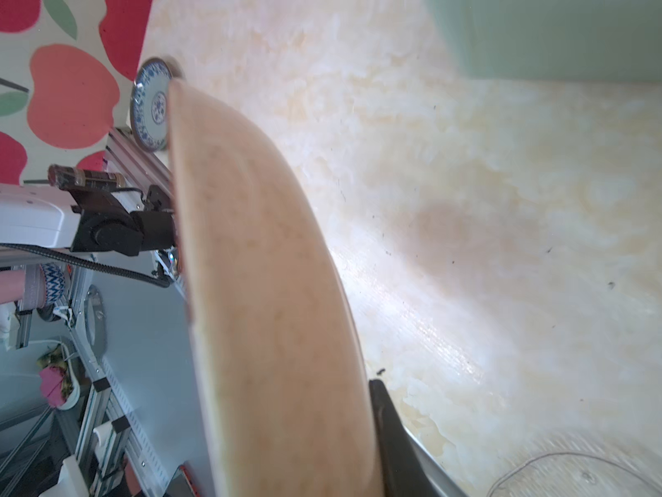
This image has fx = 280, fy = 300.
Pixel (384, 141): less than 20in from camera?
Yes

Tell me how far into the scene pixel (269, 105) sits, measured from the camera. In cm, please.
Close to 37.4cm.

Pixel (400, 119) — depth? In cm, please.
27.9cm, roughly.

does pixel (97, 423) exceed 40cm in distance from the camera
Yes

